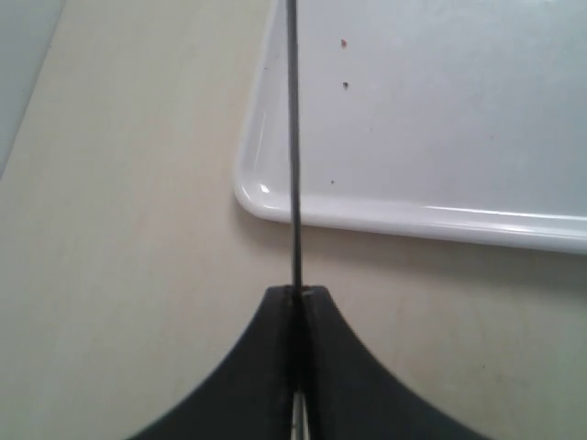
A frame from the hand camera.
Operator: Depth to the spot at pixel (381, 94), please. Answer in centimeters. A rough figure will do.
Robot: Roughly 25 centimeters
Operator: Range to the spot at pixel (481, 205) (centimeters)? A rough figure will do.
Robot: Roughly 21 centimeters
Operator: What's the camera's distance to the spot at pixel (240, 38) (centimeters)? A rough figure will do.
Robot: Roughly 31 centimeters
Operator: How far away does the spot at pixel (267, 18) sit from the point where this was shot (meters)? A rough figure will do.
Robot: Roughly 0.31 meters
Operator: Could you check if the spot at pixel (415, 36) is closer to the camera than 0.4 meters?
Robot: Yes
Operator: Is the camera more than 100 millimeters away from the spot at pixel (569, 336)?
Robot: Yes
